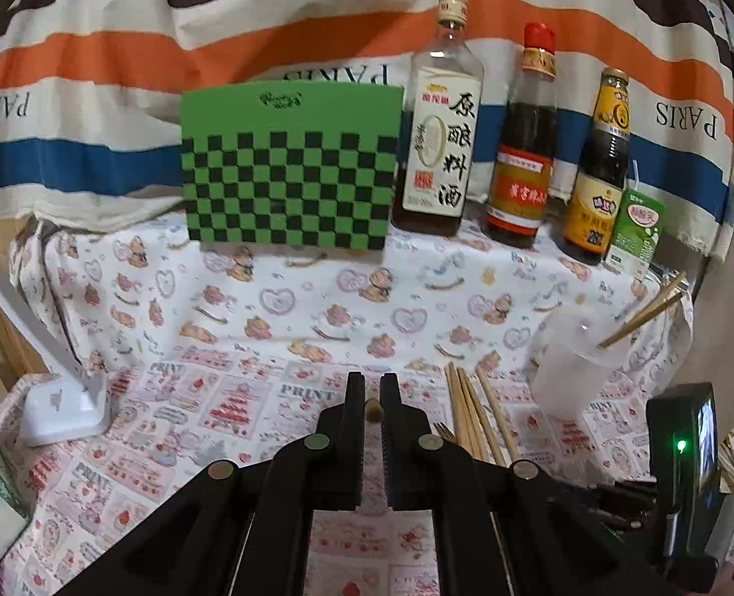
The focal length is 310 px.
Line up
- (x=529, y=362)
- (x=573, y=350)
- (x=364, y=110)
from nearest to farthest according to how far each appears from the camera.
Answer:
(x=364, y=110), (x=573, y=350), (x=529, y=362)

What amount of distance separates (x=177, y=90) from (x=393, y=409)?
0.343 meters

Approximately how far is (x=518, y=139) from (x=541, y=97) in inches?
2.29

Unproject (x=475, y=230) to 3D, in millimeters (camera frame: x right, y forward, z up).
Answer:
(122, 326, 76)

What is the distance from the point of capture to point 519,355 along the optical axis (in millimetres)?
340

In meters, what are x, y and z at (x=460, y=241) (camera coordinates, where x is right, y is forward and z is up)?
(0.091, 0.290, 0.055)

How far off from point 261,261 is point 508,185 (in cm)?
25.6

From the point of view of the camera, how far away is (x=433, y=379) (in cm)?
33.0

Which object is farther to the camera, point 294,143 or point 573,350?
point 573,350

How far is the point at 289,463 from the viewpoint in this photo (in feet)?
0.225

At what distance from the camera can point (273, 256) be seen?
272 millimetres

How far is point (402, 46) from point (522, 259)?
278 mm

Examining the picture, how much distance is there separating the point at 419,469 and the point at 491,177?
312 millimetres

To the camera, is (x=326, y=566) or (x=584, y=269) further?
(x=584, y=269)

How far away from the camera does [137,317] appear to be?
30.7 centimetres

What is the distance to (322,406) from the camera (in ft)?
0.923

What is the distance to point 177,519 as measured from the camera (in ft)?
0.149

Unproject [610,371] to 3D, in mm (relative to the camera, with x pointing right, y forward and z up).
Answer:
(241, 229, -72)

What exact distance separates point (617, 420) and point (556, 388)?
0.408 ft

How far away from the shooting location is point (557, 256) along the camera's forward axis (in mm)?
300

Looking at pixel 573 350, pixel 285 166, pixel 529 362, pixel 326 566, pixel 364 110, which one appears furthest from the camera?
pixel 529 362

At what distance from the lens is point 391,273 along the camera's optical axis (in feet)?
0.938
